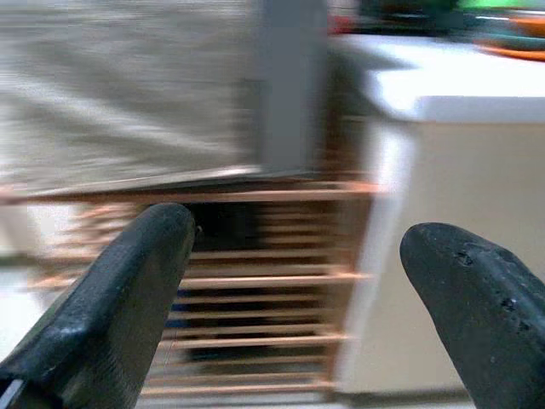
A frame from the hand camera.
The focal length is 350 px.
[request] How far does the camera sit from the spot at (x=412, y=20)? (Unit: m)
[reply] Estimated at 0.890m.
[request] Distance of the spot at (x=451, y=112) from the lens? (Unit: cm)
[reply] 42.4cm.
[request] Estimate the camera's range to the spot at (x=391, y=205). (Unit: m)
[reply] Estimated at 0.501m.
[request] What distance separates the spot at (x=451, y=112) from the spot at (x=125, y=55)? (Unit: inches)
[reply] Close to 15.6in.
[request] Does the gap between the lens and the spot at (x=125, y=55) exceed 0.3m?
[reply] yep
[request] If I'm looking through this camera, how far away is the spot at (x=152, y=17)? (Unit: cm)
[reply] The camera is 37.4cm from the spot at (x=152, y=17).
